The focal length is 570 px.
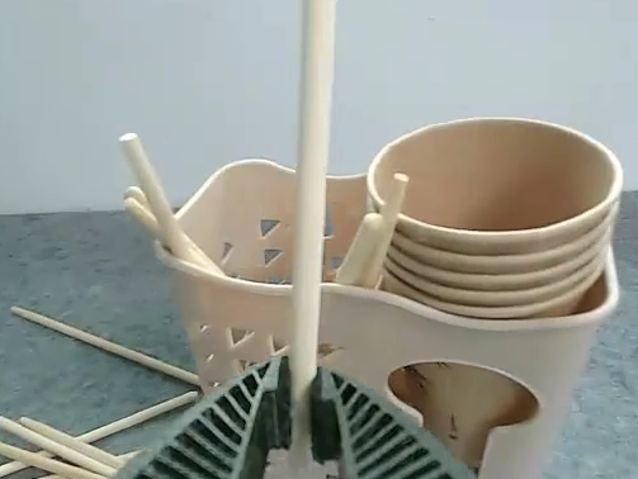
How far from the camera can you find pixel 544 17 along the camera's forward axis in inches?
18.25

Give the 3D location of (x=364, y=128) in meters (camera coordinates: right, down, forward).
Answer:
(0.041, -0.100, 0.522)

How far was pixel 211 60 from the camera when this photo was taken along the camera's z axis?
49.0 cm

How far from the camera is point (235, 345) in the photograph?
21.7 centimetres

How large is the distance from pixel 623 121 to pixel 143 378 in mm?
444

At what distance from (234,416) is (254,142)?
17.40 inches

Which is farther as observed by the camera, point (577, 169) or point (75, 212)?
point (75, 212)

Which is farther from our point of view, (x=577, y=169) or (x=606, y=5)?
(x=606, y=5)

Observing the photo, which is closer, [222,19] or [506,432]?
[506,432]

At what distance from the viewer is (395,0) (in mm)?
462

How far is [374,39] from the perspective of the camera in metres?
0.48

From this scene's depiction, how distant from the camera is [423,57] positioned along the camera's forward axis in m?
0.49

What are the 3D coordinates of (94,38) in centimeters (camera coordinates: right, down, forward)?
(-18.5, -16.5, 48.4)

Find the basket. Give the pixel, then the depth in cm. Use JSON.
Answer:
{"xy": [428, 342], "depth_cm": 19.5}

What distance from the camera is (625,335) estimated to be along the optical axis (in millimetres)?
369

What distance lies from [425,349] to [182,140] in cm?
39.3

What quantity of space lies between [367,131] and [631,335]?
0.27 metres

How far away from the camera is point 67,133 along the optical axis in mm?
531
